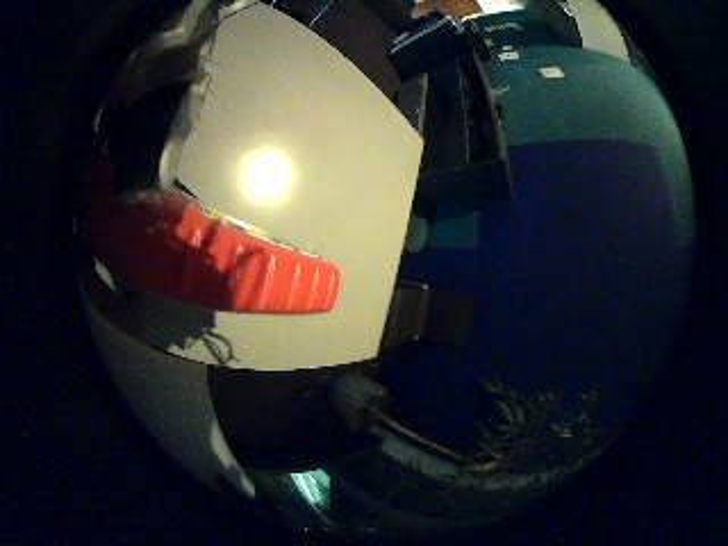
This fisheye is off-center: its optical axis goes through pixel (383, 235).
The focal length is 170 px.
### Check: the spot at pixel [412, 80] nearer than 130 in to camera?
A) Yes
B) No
A

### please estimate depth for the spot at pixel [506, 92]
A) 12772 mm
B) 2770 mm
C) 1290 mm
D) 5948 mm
C

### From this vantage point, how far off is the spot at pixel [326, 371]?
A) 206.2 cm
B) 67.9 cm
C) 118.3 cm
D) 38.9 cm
C

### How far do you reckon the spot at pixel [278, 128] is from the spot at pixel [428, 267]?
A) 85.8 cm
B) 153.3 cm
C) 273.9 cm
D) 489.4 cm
B

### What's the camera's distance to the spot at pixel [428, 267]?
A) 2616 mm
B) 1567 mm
B

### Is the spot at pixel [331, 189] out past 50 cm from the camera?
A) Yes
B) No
B

